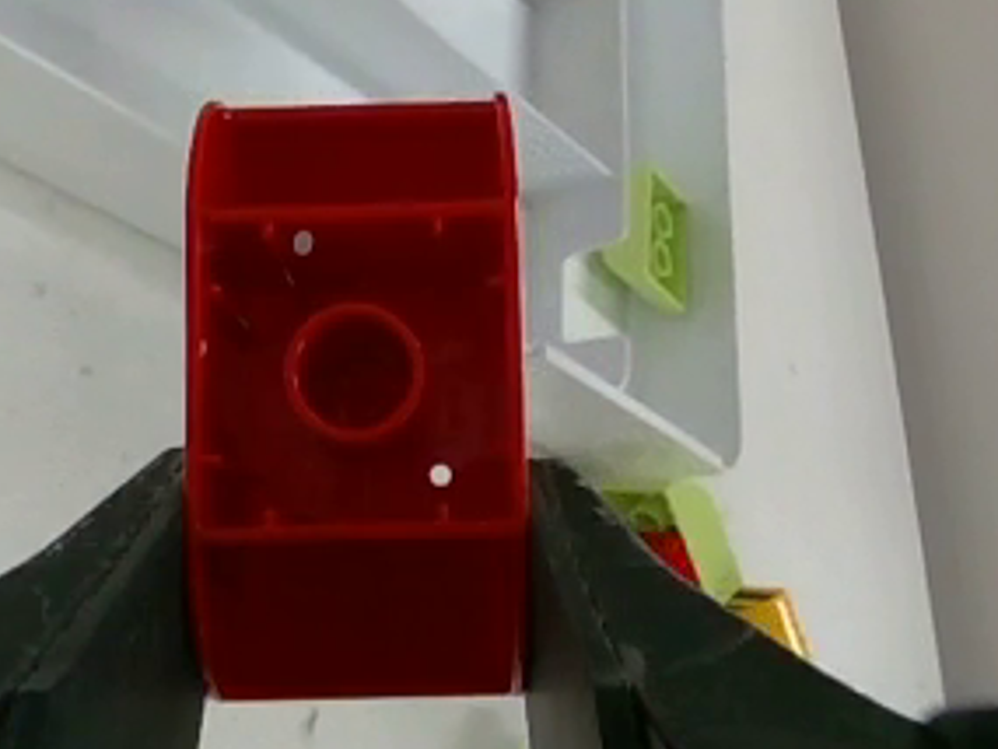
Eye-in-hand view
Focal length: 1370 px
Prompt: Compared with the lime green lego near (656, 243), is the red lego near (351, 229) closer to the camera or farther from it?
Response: closer

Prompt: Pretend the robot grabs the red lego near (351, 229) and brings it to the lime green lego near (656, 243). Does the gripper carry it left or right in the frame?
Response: right

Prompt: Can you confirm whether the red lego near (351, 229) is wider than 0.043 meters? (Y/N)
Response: N

